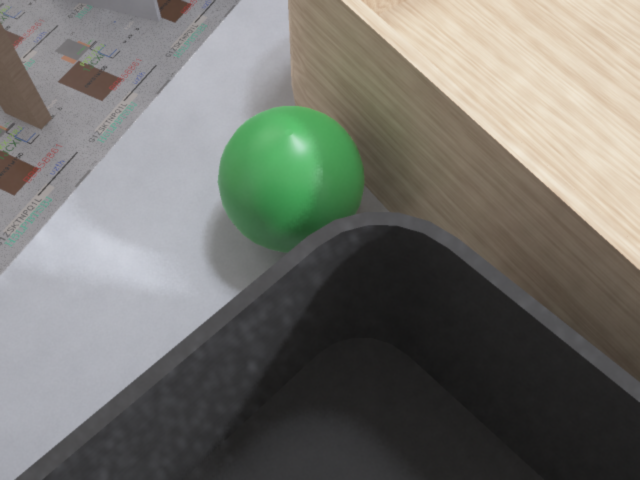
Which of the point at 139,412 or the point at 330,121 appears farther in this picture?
the point at 330,121

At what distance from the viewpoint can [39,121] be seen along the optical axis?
1384 mm

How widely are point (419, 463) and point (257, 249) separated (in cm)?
10.5

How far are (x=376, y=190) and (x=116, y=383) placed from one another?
0.428ft

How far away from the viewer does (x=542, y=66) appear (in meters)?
0.31

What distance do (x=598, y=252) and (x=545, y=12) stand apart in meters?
0.21

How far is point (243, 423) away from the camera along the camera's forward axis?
22.1cm

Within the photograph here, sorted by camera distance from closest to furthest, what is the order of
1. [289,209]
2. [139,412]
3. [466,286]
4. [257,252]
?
[139,412] < [466,286] < [289,209] < [257,252]

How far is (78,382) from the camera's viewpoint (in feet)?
0.76

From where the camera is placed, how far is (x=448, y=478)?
8.35 inches

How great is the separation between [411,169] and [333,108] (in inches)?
1.96

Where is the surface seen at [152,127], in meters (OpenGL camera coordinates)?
(-0.079, 0.053, -0.293)

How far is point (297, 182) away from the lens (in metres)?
0.22

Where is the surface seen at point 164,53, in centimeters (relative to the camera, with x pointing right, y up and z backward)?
(-38.1, 45.7, -152.9)

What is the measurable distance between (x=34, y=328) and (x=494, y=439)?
17.7 cm

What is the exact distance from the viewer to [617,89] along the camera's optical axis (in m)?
0.30

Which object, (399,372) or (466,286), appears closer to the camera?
(466,286)

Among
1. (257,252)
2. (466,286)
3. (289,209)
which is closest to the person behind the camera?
(466,286)

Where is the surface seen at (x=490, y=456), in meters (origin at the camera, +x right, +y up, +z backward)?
(0.059, -0.075, -0.216)

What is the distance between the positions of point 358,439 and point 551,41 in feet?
0.74

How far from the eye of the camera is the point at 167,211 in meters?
0.27

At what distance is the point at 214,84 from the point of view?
1.009 feet
